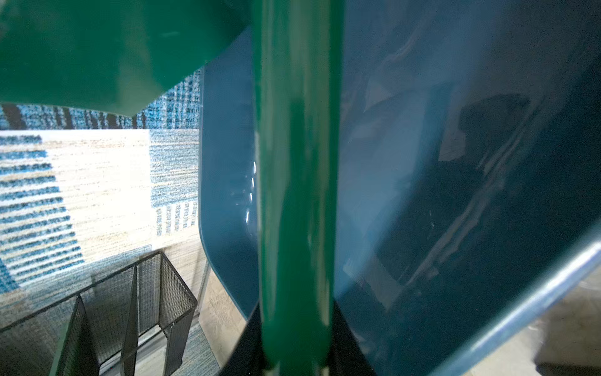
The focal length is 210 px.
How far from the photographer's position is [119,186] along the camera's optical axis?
0.892ft

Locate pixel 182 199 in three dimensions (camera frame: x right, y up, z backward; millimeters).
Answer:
(-191, -20, -351)

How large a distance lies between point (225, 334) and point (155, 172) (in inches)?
16.07

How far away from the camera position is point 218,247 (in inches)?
10.96

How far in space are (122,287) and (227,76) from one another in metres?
0.40

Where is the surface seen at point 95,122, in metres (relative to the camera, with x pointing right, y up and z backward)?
(-0.204, 0.060, -0.213)

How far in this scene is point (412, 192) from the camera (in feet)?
0.51

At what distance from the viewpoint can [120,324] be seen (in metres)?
0.44

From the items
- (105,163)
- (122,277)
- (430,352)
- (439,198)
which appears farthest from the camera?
(122,277)

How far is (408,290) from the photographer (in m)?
0.17

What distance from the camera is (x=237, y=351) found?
6.3 centimetres

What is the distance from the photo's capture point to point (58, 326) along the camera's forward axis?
31.3cm

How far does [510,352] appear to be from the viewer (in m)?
0.14

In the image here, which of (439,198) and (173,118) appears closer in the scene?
(439,198)

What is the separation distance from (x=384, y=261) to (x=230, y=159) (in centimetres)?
19.0

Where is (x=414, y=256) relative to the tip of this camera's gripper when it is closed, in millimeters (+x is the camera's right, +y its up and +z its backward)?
(91, 0, -68)

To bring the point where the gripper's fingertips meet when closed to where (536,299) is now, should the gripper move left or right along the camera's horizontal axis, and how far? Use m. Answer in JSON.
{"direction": "right", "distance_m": 0.079}

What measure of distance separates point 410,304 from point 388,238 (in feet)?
0.16

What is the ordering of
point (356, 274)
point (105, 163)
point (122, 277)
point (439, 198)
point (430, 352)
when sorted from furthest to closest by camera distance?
point (122, 277) > point (105, 163) > point (356, 274) > point (439, 198) > point (430, 352)

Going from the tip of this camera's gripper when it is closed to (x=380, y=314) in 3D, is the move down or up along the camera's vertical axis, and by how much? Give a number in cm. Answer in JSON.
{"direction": "down", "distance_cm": 6.0}

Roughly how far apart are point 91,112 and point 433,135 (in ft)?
0.99

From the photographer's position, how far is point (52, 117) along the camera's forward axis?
7.51 inches

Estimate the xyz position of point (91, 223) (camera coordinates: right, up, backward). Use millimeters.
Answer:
(-273, -47, -281)

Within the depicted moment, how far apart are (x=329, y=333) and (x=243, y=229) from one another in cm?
25.5

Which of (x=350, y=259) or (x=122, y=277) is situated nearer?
(x=350, y=259)

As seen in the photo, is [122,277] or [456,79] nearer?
[456,79]

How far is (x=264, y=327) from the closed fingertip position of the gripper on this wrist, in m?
0.04
